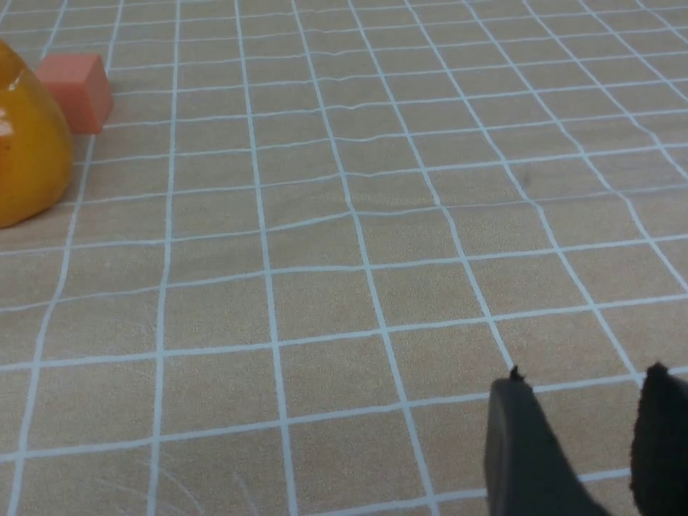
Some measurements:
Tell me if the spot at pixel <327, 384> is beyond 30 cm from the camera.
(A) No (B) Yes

(A) No

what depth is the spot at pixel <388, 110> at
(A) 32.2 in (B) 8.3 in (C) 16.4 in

(C) 16.4 in

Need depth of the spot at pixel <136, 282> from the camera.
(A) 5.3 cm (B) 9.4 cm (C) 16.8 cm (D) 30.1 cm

(D) 30.1 cm

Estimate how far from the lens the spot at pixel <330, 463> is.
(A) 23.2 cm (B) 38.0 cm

(A) 23.2 cm

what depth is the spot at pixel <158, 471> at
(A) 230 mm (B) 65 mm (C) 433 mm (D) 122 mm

(A) 230 mm

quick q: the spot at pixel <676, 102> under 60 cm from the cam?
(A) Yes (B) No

(A) Yes

